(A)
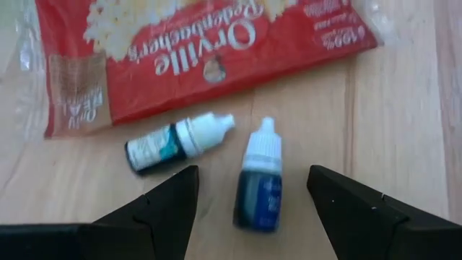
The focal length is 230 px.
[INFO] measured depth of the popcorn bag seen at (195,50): 0.106 metres
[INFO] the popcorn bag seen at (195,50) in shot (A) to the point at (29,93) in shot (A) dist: 0.090 metres
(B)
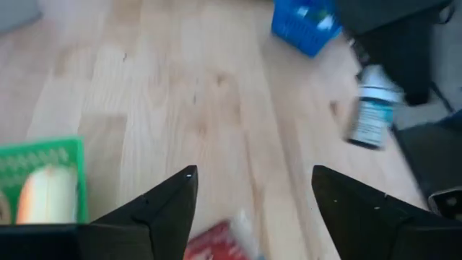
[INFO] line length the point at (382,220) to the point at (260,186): 0.203 metres
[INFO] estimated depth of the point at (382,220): 0.064 metres
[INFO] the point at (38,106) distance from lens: 0.253 metres
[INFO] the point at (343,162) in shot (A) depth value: 0.107 metres
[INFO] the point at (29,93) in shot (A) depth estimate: 0.119 metres
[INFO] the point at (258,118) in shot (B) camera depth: 0.310 metres
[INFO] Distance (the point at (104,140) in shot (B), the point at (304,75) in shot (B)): 0.297 metres
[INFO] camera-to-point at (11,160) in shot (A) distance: 0.112 metres
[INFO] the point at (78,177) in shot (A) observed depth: 0.109 metres
